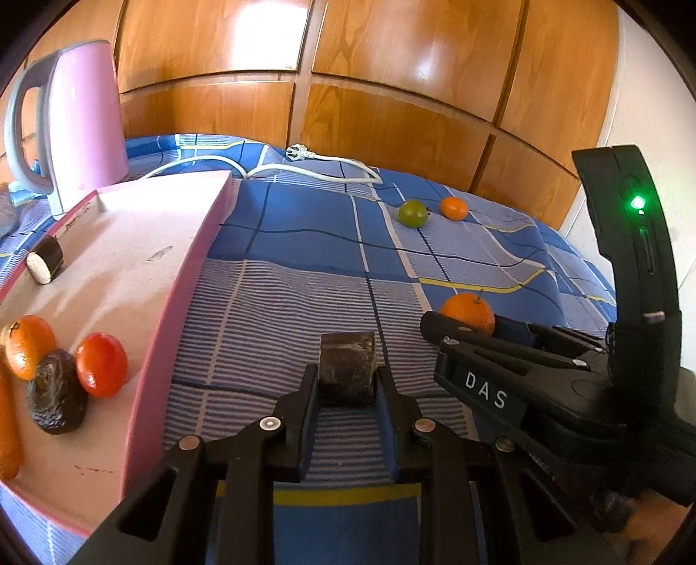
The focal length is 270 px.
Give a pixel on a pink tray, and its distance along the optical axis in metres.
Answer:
[174, 330], 0.112 metres

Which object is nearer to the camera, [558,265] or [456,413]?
[456,413]

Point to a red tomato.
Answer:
(102,364)

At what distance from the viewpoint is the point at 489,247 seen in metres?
0.31

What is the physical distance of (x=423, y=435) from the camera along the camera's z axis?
0.07 metres

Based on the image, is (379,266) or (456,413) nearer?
(456,413)

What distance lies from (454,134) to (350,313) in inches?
18.20

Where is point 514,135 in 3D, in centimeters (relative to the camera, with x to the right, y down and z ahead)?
(36.2, -35.9, 40.3)

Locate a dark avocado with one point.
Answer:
(57, 398)

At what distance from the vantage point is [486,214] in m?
0.41

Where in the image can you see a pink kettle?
(74, 117)

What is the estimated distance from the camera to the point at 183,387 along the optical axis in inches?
4.16

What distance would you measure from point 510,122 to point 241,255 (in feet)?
1.90

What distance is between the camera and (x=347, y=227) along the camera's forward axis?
25.3 centimetres

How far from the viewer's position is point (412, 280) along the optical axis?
21.4 centimetres

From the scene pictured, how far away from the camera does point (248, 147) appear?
363 millimetres

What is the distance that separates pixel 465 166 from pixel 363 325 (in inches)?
18.97

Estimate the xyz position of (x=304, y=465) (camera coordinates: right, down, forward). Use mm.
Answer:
(-12, 47, 66)

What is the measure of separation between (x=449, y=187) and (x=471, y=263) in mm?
264

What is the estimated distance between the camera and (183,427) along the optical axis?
9.2cm

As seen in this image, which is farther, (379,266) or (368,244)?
(368,244)
